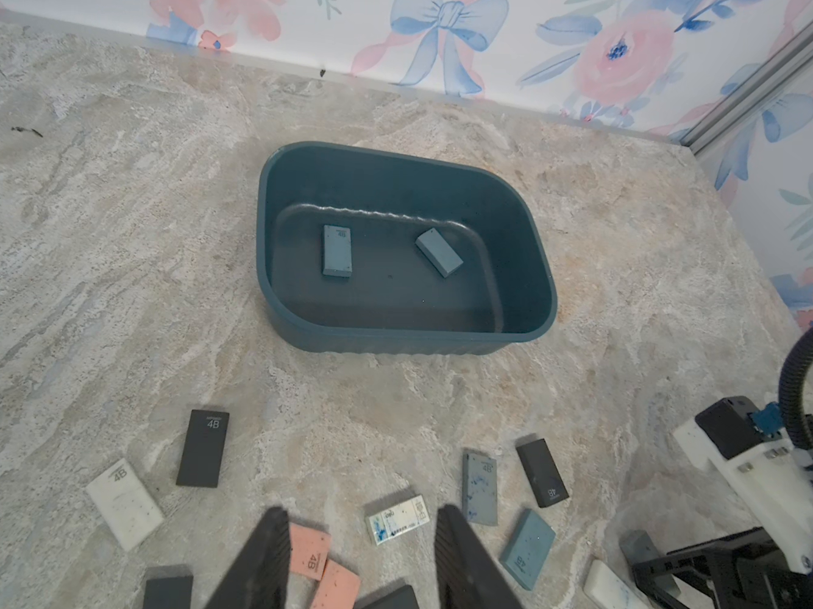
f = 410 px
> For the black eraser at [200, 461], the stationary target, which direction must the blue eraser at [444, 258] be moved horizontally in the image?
left
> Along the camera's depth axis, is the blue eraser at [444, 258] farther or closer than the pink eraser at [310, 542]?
farther
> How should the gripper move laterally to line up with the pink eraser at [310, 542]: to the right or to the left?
left
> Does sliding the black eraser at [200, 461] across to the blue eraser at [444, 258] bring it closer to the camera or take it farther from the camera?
farther
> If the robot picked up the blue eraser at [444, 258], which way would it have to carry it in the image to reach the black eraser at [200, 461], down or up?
down
